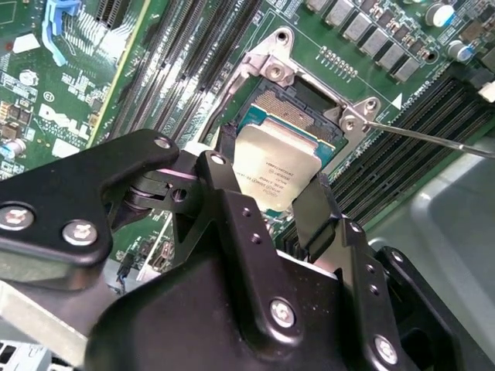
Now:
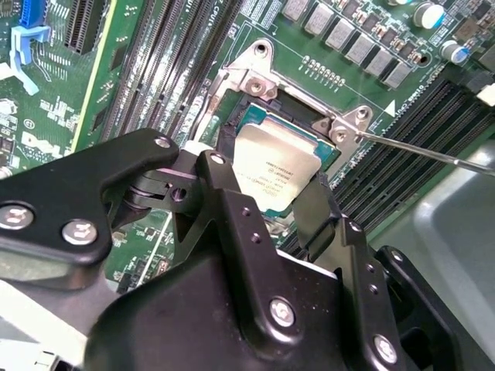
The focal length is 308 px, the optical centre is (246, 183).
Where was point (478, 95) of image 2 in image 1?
[479, 91]
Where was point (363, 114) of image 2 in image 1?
[371, 106]
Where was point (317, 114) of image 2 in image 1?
[329, 103]
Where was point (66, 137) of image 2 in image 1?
[84, 112]
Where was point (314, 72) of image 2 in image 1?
[330, 62]
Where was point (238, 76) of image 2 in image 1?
[259, 61]
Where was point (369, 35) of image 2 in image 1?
[383, 30]
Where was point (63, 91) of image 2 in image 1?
[86, 66]
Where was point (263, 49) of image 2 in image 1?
[284, 37]
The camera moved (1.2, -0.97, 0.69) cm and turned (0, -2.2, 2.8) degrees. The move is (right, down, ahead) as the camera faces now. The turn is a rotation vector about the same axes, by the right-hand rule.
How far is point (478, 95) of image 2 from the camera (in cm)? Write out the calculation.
Same point in image 1: (479, 91)
Lens distortion: small
With the camera's turn undone = (479, 91) rotated by (0, 2.2, -2.8) degrees = (493, 76)
Parallax in y = 76 - 95 = -19 px
Pixels from centre = 76 - 183 = -107 px
Depth = (focal length * move down - pixels from centre * move ahead) / parallax = (308 * (-0.97) - (-107) * 0.69) / (-19) = (-298.76 - (-73.83)) / (-19) = -224.93 / (-19) = 11.8 cm
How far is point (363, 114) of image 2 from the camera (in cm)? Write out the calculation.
Same point in image 1: (371, 106)
Lens distortion: small
With the camera's turn undone = (371, 106) rotated by (0, 2.2, -2.8) degrees = (381, 98)
Parallax in x = 381 - 363 = 18 px
Pixels from centre = 381 - 246 = 135 px
Depth = (focal length * move right - pixels from centre * move ahead) / parallax = (308 * 1.2 - 135 * 0.69) / 18 = (369.6 - 93.15) / 18 = 276.45 / 18 = 15.4 cm
